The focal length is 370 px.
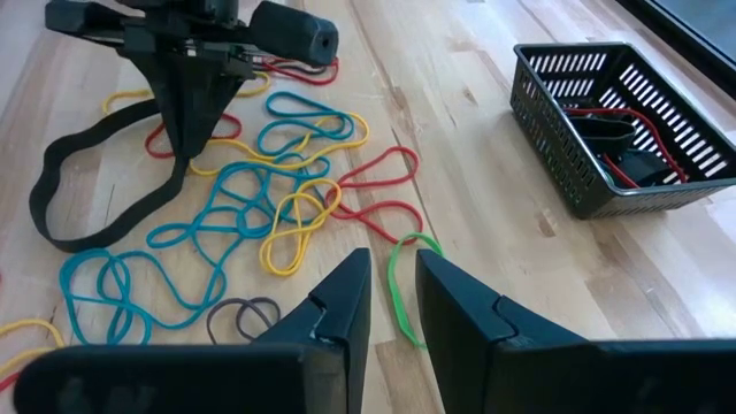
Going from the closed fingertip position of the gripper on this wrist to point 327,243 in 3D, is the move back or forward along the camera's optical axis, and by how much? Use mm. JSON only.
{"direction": "forward", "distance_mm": 137}

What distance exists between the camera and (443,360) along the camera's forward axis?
84 millimetres

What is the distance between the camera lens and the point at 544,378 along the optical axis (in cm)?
4.9

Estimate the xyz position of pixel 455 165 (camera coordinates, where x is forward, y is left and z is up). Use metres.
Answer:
(0.294, -0.071, 0.031)

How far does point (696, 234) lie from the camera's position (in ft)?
0.896

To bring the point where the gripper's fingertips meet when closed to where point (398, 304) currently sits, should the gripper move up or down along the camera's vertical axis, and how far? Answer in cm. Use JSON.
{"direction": "down", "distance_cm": 4.0}

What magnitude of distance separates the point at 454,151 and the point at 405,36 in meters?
0.166

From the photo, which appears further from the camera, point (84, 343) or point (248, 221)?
point (248, 221)

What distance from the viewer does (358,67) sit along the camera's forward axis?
1.174 feet

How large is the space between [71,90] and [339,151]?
0.232m

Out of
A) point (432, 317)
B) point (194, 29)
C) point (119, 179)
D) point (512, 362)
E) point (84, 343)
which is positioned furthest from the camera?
point (119, 179)

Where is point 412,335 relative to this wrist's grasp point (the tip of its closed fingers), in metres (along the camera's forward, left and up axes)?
(0.105, -0.016, -0.056)

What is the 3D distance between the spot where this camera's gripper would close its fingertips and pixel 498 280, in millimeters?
153

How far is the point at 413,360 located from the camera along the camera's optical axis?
207 millimetres

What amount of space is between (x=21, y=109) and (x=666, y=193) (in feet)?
1.535

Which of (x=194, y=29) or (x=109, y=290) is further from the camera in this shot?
(x=194, y=29)

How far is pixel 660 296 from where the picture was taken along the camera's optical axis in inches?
9.52

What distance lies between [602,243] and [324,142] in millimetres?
216

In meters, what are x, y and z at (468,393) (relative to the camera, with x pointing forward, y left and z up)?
(0.072, -0.020, -0.036)

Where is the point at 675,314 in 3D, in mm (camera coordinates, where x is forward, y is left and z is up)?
(235, -196, -69)

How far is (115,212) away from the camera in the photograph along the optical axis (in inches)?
9.71

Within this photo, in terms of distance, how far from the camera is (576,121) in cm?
30.4

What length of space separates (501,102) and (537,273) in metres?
0.171

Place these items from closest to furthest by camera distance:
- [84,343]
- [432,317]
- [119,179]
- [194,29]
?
[432,317] < [84,343] < [194,29] < [119,179]

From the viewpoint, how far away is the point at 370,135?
0.307 metres

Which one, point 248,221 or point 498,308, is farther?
point 248,221

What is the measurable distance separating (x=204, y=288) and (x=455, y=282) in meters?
0.183
